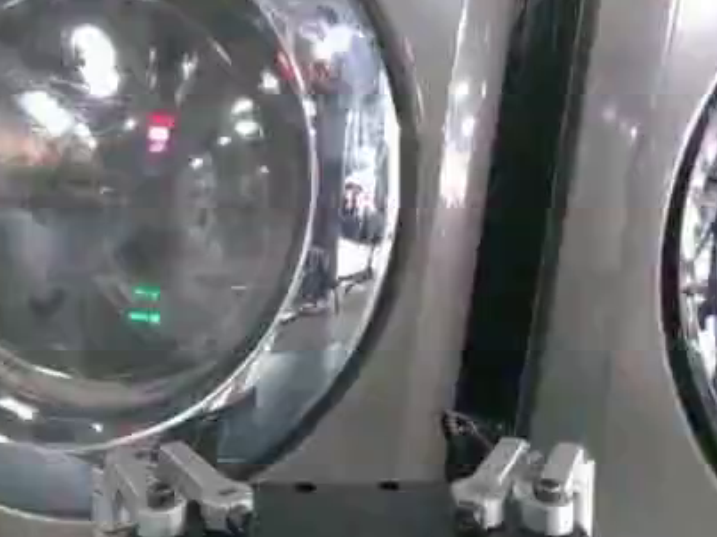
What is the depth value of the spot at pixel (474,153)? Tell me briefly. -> Depth: 537mm.
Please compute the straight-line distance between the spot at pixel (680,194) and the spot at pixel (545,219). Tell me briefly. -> Approximately 106mm.
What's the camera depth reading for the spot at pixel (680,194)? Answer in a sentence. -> The camera is 507mm from the spot at pixel (680,194).
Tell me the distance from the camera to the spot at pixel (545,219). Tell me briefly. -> Roughly 541mm.
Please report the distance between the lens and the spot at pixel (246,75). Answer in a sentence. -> It's about 510mm away.
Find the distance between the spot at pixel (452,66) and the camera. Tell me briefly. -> Approximately 508mm.
